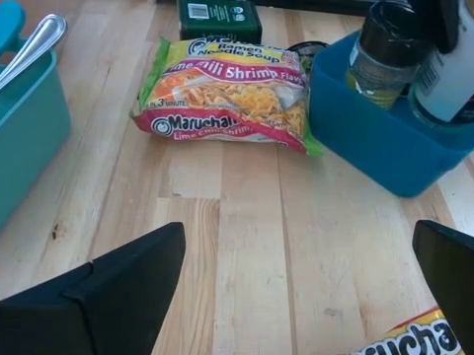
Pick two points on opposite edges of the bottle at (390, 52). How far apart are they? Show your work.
True span: about 4.4 cm
Opposite edges: (360, 34), (416, 69)
Apparent span = sqrt((416 - 360)^2 + (69 - 34)^2) = 66 px
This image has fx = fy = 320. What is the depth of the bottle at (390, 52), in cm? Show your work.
Depth = focal length * true span / apparent span = 320 * 4.4 / 66 = 21.3 cm
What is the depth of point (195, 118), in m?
0.23
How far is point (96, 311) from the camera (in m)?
0.06
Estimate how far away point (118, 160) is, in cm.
23.9
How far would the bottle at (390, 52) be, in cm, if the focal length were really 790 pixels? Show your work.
Depth = focal length * true span / apparent span = 790 * 4.4 / 66 = 52.7 cm
